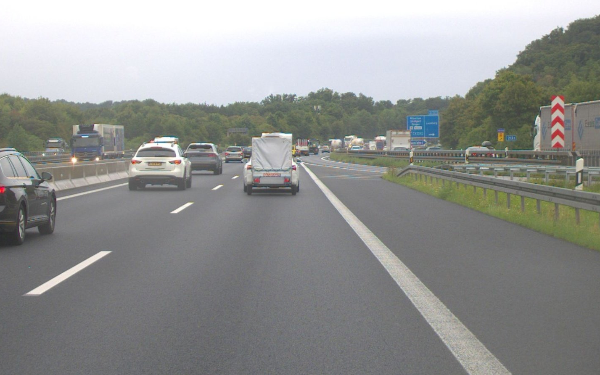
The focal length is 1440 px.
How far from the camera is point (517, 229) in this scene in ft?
87.0

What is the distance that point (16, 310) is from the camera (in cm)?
1324

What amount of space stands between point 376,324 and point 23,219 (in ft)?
32.0

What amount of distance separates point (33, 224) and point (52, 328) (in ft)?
29.8

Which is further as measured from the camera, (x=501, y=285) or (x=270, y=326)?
(x=501, y=285)

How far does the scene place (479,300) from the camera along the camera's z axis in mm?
14436

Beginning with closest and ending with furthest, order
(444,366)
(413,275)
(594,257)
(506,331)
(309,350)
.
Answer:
(444,366), (309,350), (506,331), (413,275), (594,257)

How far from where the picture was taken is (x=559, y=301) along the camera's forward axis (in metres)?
14.4

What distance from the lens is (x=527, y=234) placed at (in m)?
25.2

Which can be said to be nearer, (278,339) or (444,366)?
(444,366)

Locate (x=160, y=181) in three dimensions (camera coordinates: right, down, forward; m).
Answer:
(-4.70, -0.20, 48.64)

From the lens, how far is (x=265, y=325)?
12363 mm

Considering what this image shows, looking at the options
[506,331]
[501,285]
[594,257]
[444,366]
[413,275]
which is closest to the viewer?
[444,366]

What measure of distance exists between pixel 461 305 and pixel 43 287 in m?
4.55

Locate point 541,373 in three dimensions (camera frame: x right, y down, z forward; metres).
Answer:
(1.62, 1.24, 9.70)

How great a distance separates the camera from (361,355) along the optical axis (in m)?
10.6

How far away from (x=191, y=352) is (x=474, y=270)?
7876mm

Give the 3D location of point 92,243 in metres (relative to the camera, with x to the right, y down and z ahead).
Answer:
(-3.17, 0.85, 22.00)

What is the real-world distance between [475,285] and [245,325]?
422 centimetres

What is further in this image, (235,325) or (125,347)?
(235,325)

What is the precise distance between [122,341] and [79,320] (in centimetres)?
118

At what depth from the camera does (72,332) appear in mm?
11806

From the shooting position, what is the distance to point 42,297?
1426 cm
